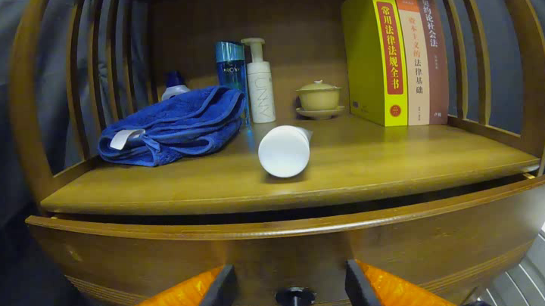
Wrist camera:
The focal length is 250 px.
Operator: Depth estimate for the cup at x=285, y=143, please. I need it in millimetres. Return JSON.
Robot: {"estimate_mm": 181}
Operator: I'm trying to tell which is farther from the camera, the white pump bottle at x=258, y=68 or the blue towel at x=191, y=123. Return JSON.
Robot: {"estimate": "white pump bottle"}
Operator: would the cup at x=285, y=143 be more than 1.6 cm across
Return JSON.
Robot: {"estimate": true}
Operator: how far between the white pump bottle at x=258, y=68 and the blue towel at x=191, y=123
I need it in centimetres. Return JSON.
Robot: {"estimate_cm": 22.7}
